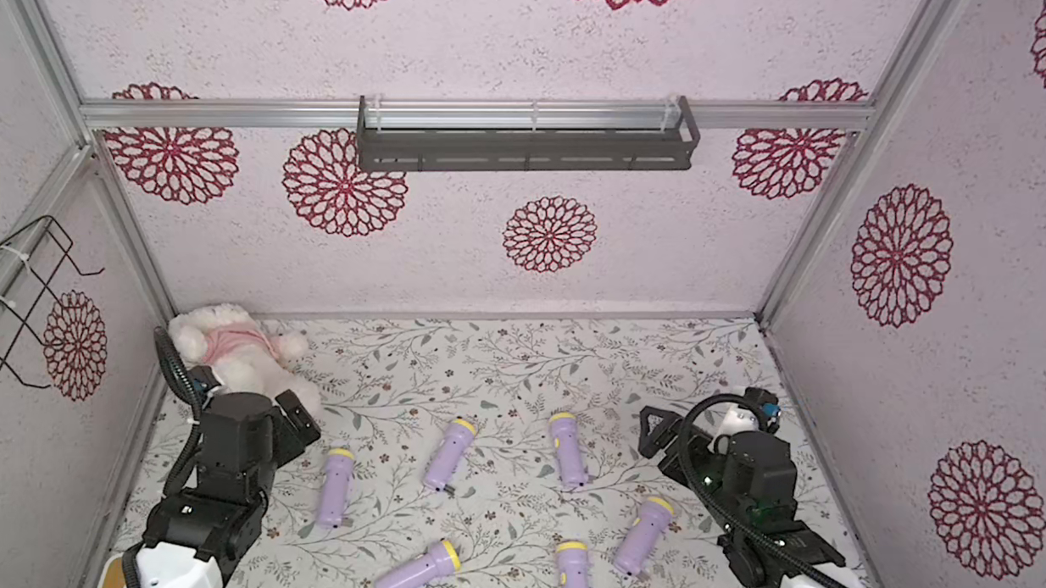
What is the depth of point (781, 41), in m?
0.88
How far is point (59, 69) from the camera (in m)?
0.87
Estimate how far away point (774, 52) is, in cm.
89.5
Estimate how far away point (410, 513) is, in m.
0.97
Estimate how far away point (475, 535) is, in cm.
94.8
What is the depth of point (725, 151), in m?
1.02
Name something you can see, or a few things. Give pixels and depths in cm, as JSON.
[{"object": "purple flashlight", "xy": [446, 559], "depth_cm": 88.5}, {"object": "purple flashlight", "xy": [564, 428], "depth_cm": 102.6}]
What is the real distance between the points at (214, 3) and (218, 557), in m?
0.73
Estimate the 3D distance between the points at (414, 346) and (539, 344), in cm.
23.7
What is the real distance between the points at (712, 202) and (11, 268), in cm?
106.2
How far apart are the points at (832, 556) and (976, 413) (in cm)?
39.8
